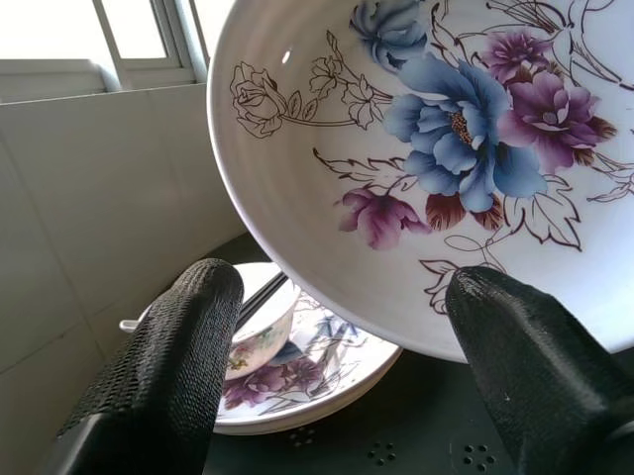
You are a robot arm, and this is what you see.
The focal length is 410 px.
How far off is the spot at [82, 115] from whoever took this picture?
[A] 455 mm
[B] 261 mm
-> A
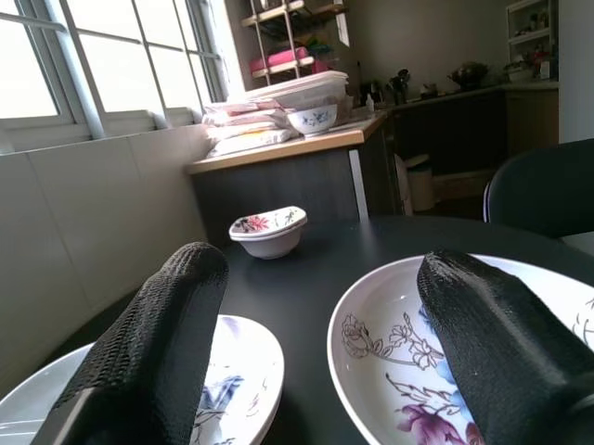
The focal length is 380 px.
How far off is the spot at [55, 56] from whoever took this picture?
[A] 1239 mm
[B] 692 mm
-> B
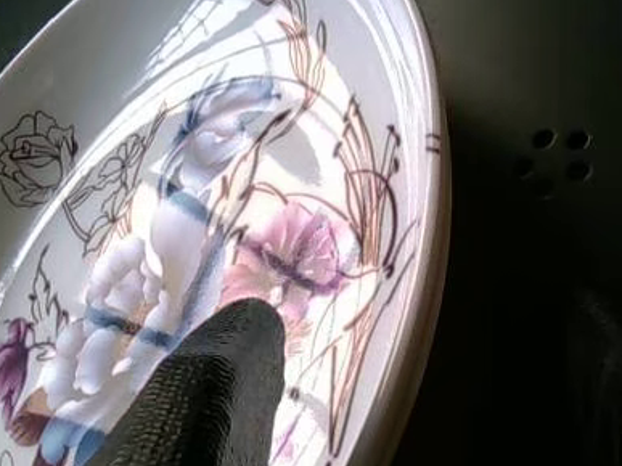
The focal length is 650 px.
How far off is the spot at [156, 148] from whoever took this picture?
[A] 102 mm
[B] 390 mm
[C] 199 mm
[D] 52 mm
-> C
